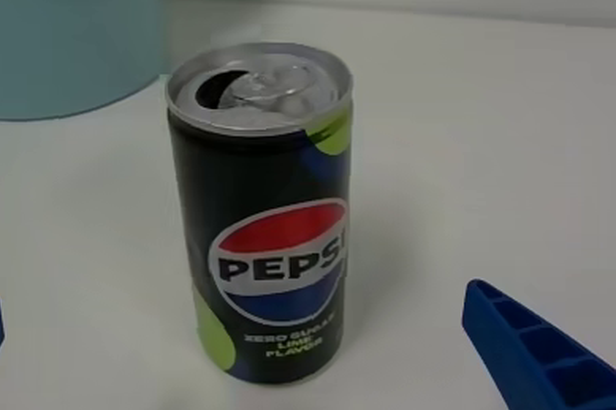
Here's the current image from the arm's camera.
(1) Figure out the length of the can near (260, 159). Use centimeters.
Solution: 11.0 centimeters
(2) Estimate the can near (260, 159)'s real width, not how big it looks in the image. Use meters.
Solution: 0.048 meters
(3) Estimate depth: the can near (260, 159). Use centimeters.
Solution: 15.8 centimeters
